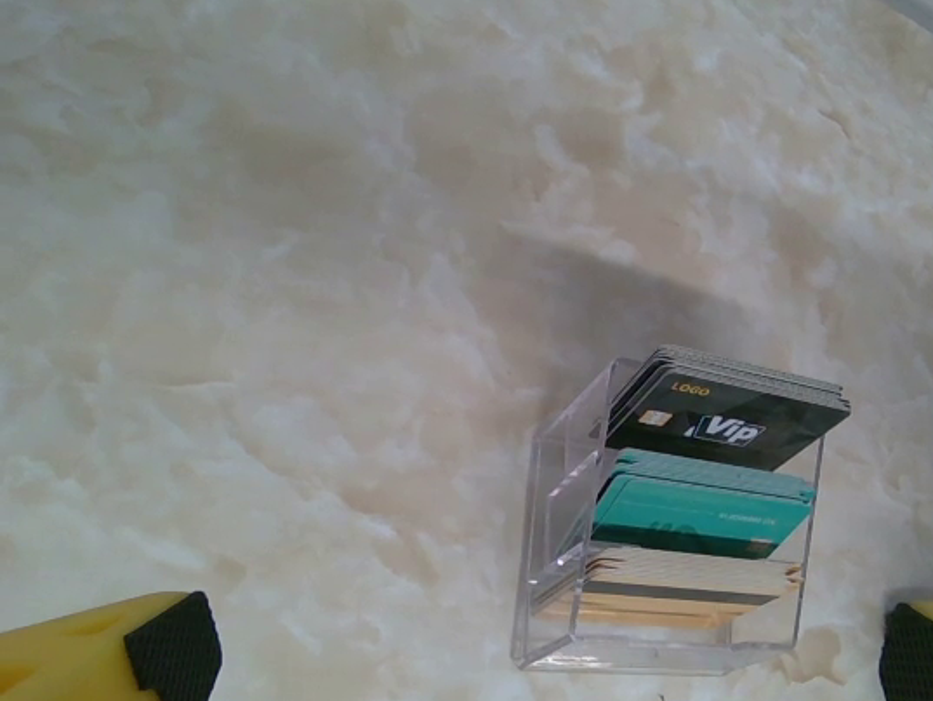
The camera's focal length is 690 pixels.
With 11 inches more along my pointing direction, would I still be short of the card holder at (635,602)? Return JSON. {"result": false}
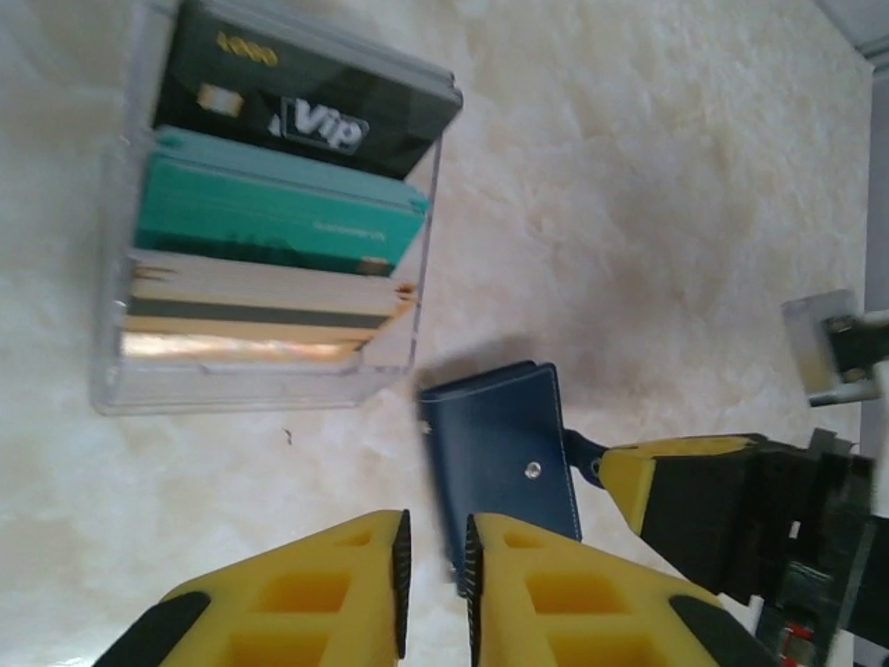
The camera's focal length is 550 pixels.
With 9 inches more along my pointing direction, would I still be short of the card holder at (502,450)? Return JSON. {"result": false}
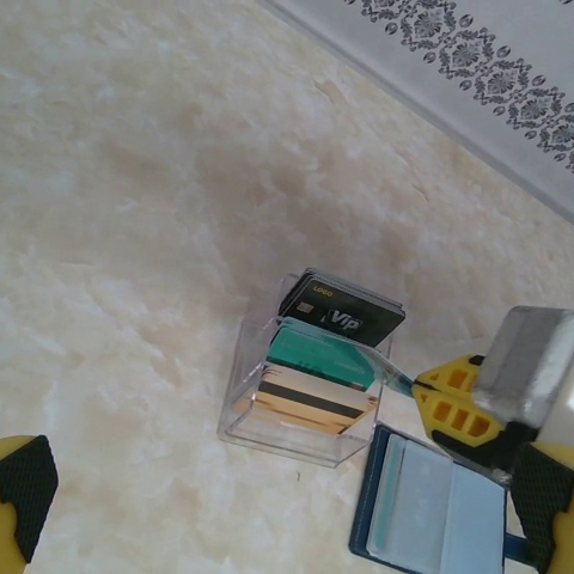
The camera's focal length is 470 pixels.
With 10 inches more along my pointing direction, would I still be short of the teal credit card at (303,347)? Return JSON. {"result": false}
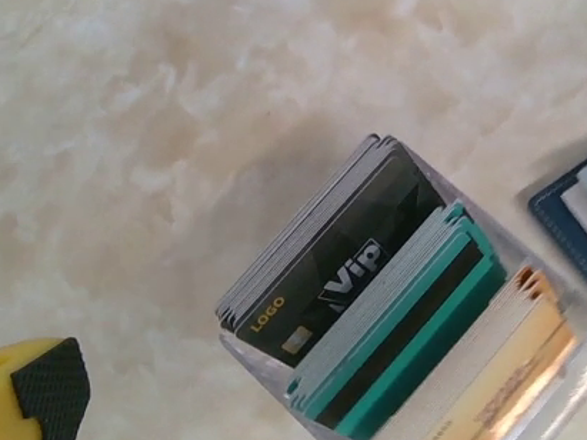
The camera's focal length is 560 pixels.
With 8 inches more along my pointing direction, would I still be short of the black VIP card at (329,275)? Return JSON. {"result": false}
